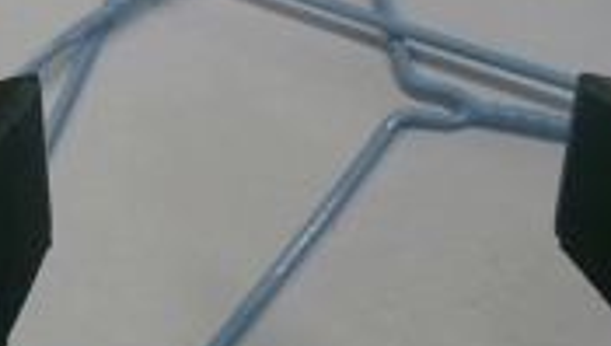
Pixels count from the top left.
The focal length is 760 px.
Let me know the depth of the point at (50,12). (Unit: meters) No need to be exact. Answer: 0.24 meters
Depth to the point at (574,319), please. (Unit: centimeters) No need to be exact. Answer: 19 centimeters
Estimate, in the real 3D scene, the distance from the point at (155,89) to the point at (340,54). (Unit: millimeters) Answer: 57 millimeters
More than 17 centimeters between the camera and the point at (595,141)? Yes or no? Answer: no
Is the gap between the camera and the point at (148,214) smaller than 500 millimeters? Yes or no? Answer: yes
